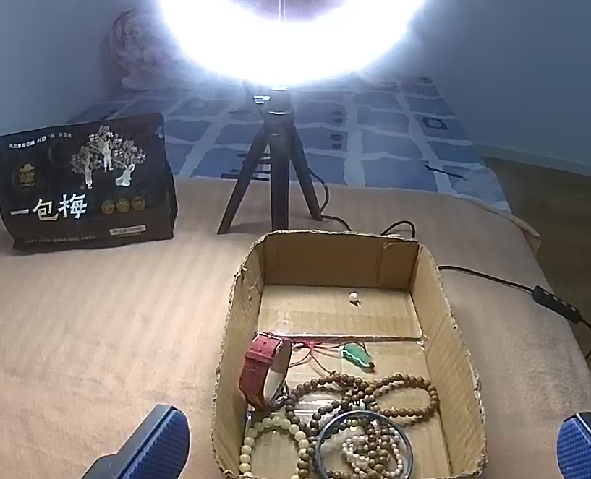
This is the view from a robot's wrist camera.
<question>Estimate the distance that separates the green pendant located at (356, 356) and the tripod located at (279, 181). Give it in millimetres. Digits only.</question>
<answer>204</answer>
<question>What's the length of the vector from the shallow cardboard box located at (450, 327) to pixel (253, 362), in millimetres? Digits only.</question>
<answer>160</answer>
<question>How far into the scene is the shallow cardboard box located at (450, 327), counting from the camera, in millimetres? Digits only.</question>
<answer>341</answer>
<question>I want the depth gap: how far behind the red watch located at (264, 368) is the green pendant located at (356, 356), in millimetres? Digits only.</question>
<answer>73</answer>
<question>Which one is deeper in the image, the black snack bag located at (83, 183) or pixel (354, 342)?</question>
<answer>black snack bag located at (83, 183)</answer>
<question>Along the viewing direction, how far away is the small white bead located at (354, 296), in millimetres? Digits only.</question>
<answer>443</answer>
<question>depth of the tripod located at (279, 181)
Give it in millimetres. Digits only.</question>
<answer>477</answer>
